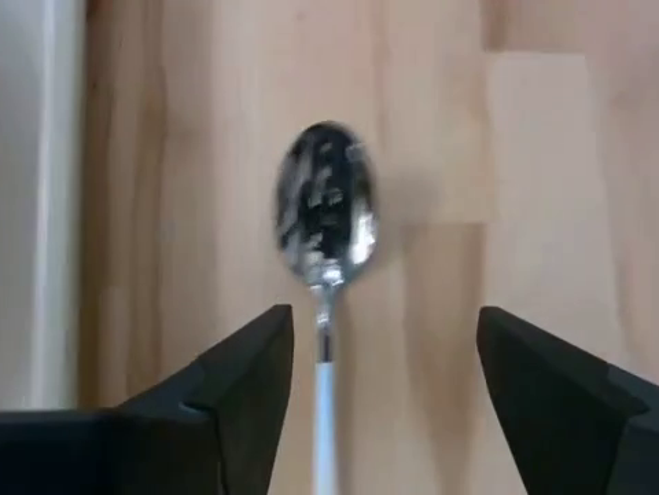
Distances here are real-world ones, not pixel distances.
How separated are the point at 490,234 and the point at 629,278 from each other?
57 mm

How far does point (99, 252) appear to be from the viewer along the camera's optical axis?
155 mm

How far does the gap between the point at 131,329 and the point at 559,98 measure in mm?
183

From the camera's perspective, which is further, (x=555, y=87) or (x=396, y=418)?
(x=555, y=87)

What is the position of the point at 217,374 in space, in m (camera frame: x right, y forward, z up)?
(-0.018, 0.072, -0.020)

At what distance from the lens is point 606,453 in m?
0.059

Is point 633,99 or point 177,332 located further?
point 633,99

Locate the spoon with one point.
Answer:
[324, 206]

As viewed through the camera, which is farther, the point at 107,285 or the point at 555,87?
the point at 555,87

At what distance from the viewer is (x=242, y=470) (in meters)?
0.071

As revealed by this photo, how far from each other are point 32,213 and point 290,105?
9.5 centimetres

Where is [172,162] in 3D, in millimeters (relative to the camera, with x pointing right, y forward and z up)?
(-56, 162, 30)

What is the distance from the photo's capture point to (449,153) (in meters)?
0.168

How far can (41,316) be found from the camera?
14.8 centimetres

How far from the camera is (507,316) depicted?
0.094 m

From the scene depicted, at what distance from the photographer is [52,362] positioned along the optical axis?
0.145 m

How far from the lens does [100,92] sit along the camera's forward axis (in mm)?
165

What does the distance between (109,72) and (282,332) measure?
0.131 metres
